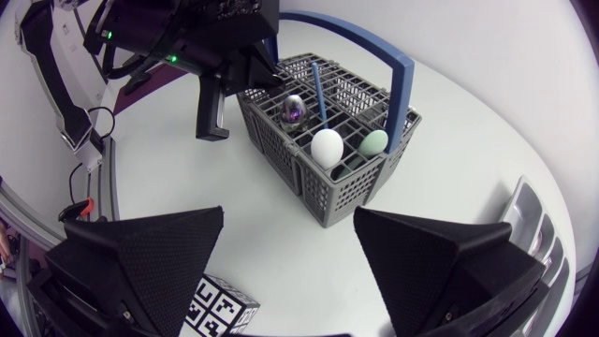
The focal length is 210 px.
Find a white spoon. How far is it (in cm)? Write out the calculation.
Pixel: (327, 147)
Endpoints: (314, 134), (340, 160)
Size in the image = √((340 − 314)² + (160 − 134)²) = 37 px
Actual size ≈ 3.1 cm
Depth = focal length × actual size ÷ size in the image = 210 × 3.1 ÷ 37 = 17.6 cm
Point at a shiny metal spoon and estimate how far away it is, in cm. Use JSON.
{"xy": [292, 111], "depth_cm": 19.6}
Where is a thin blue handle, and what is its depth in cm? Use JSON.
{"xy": [318, 89], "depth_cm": 18.5}
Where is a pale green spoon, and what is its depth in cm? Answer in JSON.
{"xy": [374, 143], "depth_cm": 17.0}
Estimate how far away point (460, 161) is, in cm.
30.5
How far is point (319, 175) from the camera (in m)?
0.178
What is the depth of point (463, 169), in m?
0.293
